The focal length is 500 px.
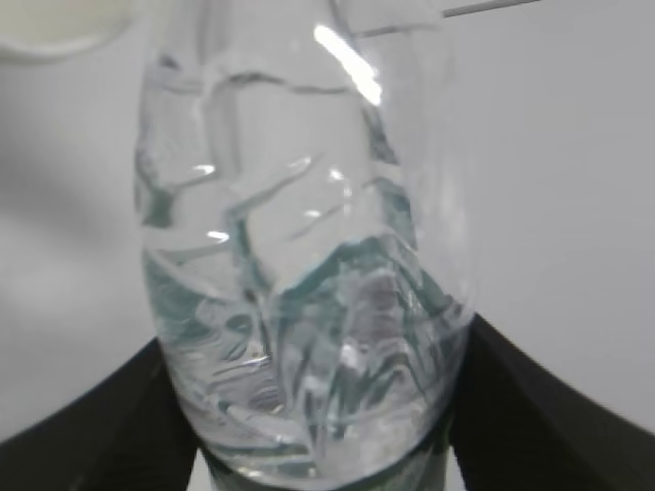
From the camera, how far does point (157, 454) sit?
0.085 metres

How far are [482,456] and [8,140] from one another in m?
0.202

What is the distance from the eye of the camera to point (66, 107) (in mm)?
225

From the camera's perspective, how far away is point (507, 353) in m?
0.093

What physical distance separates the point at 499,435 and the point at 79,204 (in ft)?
0.686

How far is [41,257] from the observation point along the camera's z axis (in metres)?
0.214

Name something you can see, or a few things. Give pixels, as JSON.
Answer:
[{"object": "bottle", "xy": [307, 275]}]

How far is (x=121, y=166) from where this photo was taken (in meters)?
0.257

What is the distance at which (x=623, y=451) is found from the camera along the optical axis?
0.210ft

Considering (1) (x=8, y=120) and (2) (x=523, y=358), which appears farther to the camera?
(1) (x=8, y=120)

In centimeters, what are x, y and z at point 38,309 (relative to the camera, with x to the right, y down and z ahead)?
(-12.2, 3.5, 21.3)

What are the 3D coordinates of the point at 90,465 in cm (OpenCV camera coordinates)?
(-3.0, 3.0, 6.3)

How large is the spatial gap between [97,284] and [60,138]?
6.9 cm

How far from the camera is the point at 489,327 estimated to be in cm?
10.5

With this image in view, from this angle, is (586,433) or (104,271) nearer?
(586,433)

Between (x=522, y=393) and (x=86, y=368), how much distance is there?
205mm

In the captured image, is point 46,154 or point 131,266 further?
point 131,266

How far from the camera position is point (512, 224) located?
1.188 ft
